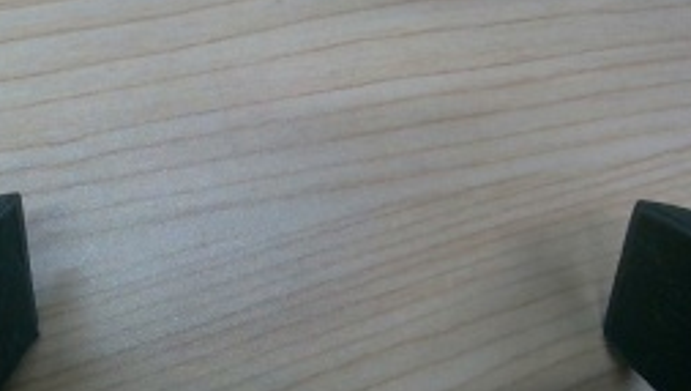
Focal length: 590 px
The surface at (x=107, y=91) lies at roughly 11.3 centimetres from the camera.
As the crow flies, the surface at (x=279, y=88) to the surface at (x=77, y=39) is 4.4 centimetres.
The z-distance from the camera to the surface at (x=165, y=206) is 10.4 centimetres.
The range from the camera to the surface at (x=378, y=326) is 10.0 centimetres.
The depth of the surface at (x=279, y=88) is 11.7 centimetres.
As the crow flies, the surface at (x=604, y=277) to the surface at (x=107, y=91) is 9.8 centimetres.
In the real scene, the surface at (x=435, y=255) and the surface at (x=165, y=206) are separated by 4.9 centimetres, point to point.
